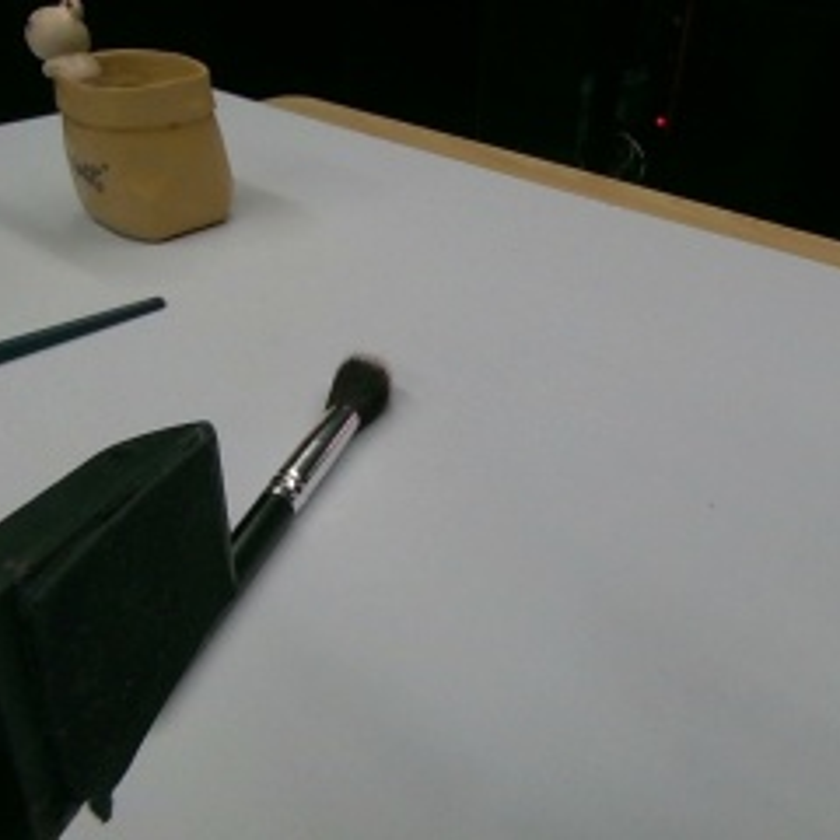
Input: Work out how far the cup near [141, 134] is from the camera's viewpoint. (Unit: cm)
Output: 36.3 centimetres
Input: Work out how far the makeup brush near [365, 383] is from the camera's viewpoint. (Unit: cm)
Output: 26.9 centimetres
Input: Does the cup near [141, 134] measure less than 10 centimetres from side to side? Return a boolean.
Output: true
